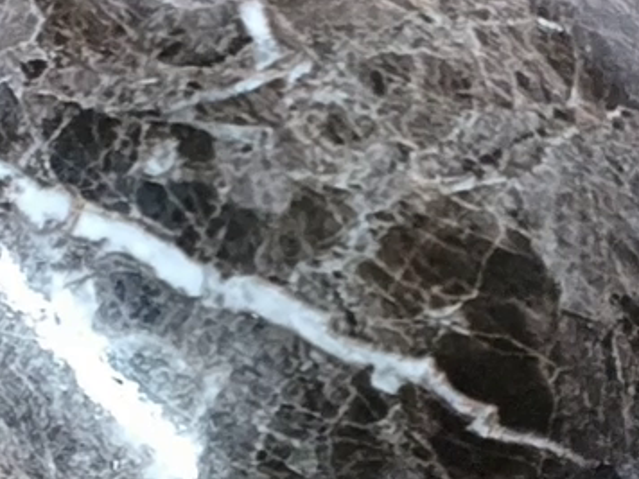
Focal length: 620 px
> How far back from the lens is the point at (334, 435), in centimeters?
approximately 9.4 cm
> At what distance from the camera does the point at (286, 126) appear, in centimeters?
approximately 9.3 cm
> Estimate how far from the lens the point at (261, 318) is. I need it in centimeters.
approximately 9.4 cm
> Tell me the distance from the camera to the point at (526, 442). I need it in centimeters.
approximately 9.2 cm
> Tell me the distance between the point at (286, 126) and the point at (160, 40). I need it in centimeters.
approximately 2.5 cm
